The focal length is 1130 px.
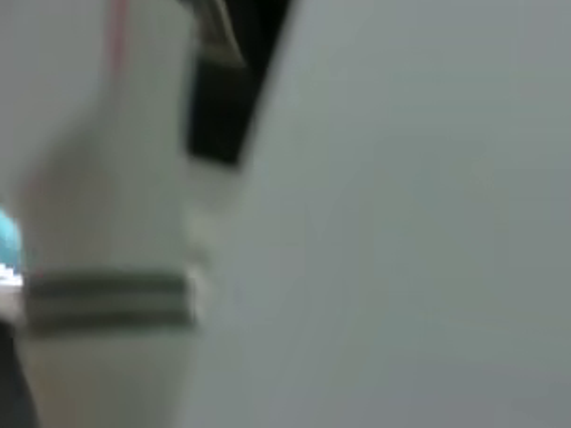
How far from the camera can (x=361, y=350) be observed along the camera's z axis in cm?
83.3

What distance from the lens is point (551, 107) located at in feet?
2.866

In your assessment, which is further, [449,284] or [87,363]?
[449,284]

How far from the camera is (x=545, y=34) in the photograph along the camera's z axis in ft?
2.941

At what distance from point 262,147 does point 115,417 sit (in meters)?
0.489

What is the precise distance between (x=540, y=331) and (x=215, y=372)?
0.794ft

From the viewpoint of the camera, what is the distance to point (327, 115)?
0.903 m

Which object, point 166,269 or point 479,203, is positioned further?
point 479,203

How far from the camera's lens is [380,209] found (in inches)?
34.17

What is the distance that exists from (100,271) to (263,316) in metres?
0.421

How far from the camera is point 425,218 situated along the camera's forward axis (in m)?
0.859

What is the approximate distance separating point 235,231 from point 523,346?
0.774 feet

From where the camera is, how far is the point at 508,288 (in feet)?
2.723

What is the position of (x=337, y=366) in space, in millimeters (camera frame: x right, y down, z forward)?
(38, 113, 833)

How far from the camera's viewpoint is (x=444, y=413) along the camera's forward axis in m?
0.808

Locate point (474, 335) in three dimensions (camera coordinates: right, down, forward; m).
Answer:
(0.138, 0.089, 0.822)

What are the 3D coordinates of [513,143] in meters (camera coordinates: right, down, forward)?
(0.176, -0.055, 0.868)

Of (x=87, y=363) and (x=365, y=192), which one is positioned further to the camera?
(x=365, y=192)

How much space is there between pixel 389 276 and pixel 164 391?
42.4cm

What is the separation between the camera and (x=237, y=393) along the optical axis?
84.1cm

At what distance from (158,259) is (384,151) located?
45.8cm
